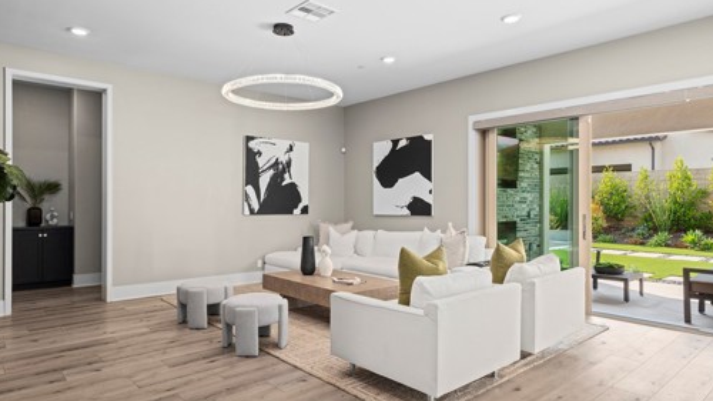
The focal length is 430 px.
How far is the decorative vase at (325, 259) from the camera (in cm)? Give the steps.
Edges: (324, 245), (324, 276)
Real size ≈ 38.1 cm
Size in pixels = 276 - 245 = 31 px
Depth = focal length * real size / size in pixels = 430 * 38.1 / 31 = 528.5 cm
